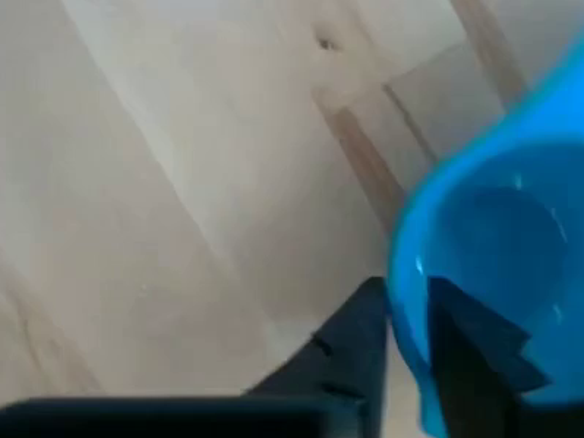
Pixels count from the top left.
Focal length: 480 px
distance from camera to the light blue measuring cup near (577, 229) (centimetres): 10.8
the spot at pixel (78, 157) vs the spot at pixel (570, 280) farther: spot at pixel (78, 157)
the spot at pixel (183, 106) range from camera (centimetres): 12.8
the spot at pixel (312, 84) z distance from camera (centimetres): 12.4
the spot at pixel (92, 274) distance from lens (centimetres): 13.7
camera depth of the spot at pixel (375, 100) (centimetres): 12.2
